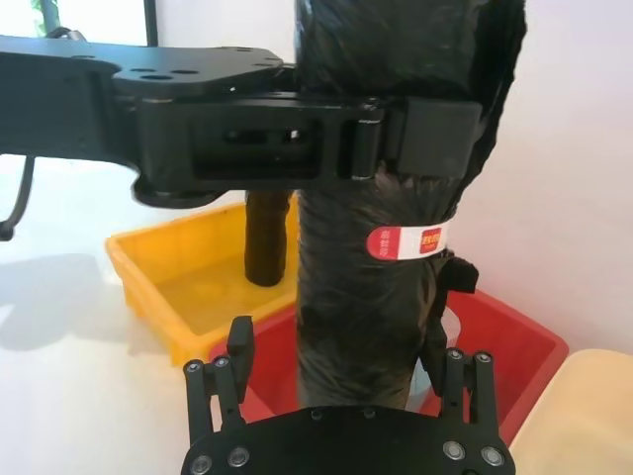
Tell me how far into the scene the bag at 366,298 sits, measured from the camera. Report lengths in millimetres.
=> Its depth is about 121 millimetres.
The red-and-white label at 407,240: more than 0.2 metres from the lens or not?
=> nope
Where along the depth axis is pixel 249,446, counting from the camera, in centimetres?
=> Depth: 10 centimetres.
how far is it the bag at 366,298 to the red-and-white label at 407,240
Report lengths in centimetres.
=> About 2 centimetres.
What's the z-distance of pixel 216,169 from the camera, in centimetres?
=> Approximately 9 centimetres.
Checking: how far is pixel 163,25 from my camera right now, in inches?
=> Somewhere near 29 inches.
